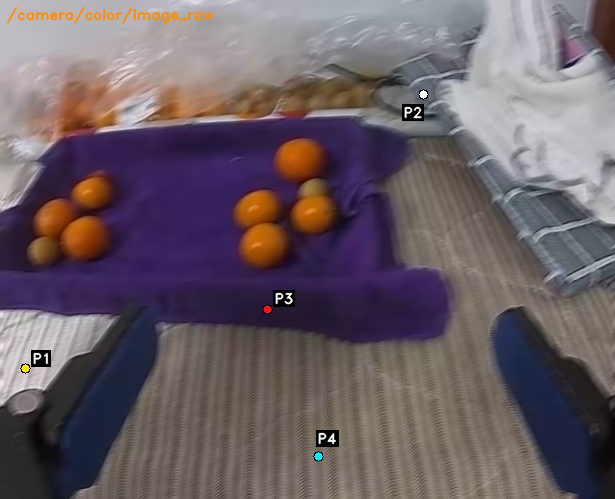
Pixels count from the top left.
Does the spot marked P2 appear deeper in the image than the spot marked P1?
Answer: Yes
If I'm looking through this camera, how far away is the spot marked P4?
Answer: Looks like 24.1 centimetres.
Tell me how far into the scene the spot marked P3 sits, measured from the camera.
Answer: Approximately 29.6 centimetres.
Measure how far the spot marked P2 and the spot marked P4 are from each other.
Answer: Close to 34.2 centimetres.
